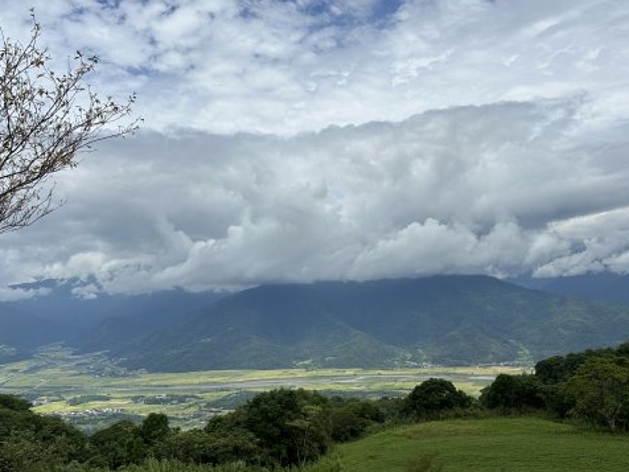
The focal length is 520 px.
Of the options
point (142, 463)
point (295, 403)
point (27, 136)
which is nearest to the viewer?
point (27, 136)

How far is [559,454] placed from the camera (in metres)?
45.3

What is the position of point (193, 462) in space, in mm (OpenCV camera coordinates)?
(-11872, 22327, 50906)

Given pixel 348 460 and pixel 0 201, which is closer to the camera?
pixel 0 201

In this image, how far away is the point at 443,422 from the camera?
69.8 metres

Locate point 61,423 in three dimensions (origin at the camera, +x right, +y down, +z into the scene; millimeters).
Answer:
(-33659, 25100, 69767)

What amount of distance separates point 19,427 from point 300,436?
33.2 metres

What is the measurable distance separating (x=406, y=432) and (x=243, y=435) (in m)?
20.9

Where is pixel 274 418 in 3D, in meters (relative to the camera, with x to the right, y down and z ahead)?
(-4.75, 21.78, 61.21)

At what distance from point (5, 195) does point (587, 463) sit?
47421 millimetres

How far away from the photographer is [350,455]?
5745cm

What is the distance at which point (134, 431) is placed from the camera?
65154 mm

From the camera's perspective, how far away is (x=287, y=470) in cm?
5153

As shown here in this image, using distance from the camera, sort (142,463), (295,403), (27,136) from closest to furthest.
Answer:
(27,136)
(142,463)
(295,403)

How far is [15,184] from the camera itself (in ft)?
31.6

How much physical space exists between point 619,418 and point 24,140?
216 ft

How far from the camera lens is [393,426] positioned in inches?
2970

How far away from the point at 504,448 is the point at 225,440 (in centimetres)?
2827

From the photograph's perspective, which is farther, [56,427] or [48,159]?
[56,427]

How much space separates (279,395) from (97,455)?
22155 millimetres

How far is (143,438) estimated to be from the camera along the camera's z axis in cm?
6112

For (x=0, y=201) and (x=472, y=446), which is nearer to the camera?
(x=0, y=201)

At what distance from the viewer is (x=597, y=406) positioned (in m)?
56.3
